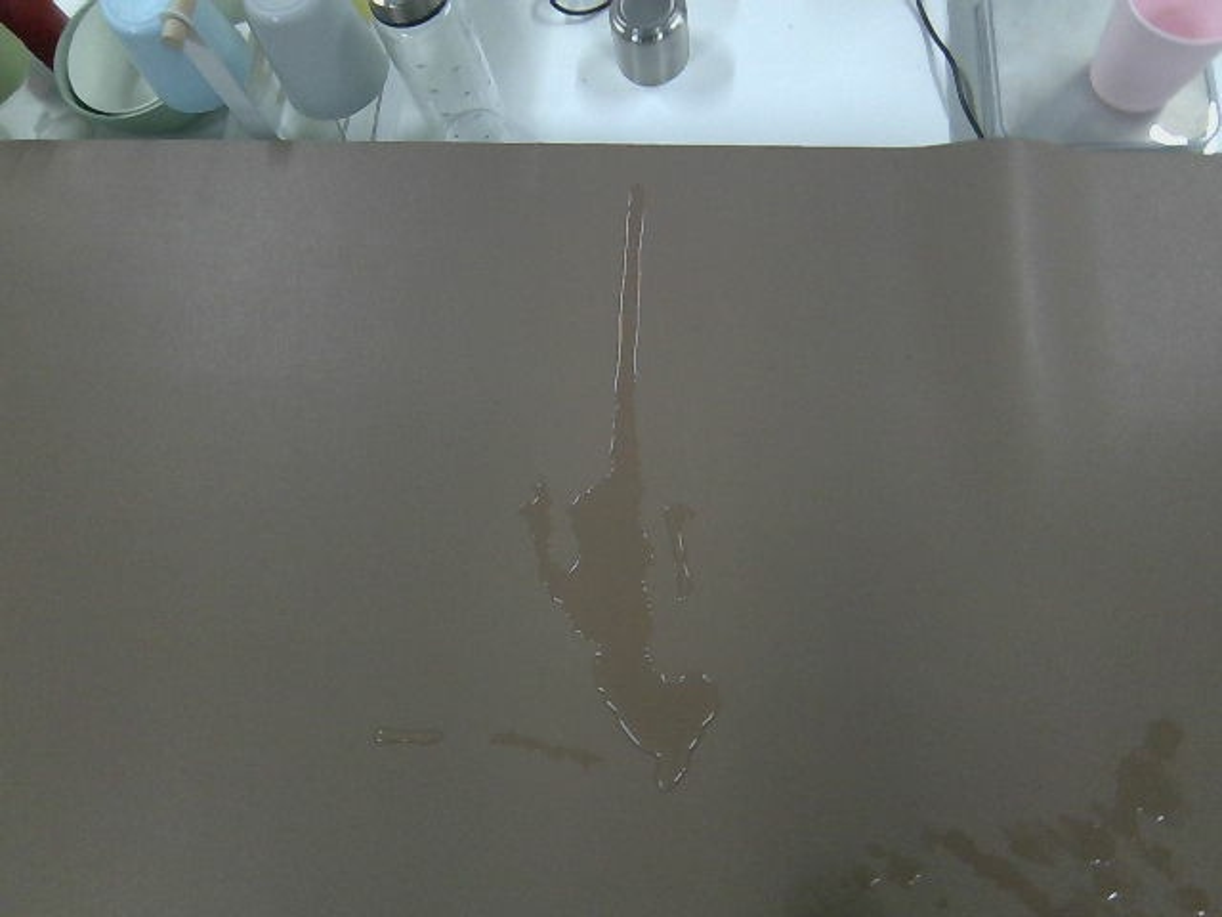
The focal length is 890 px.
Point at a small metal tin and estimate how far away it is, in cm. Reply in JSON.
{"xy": [642, 46], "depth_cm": 64.2}
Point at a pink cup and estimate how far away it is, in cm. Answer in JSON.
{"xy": [1159, 42], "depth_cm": 50.9}
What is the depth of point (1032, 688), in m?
0.448
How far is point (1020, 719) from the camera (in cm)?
44.5
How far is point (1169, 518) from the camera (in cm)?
45.9
